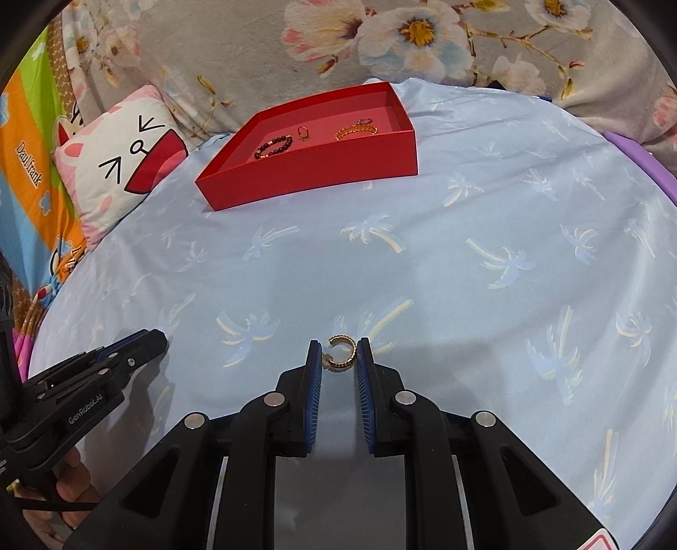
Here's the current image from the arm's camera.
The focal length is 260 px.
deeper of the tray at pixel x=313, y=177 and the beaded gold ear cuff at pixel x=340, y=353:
The tray.
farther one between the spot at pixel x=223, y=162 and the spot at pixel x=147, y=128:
The spot at pixel x=147, y=128.
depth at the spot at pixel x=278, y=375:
13.3 cm.
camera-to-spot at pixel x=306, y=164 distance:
23.3 cm.
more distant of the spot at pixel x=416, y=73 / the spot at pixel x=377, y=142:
The spot at pixel x=416, y=73.
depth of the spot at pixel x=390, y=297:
15.0 cm.
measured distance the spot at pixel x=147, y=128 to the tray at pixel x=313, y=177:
53.3 cm.
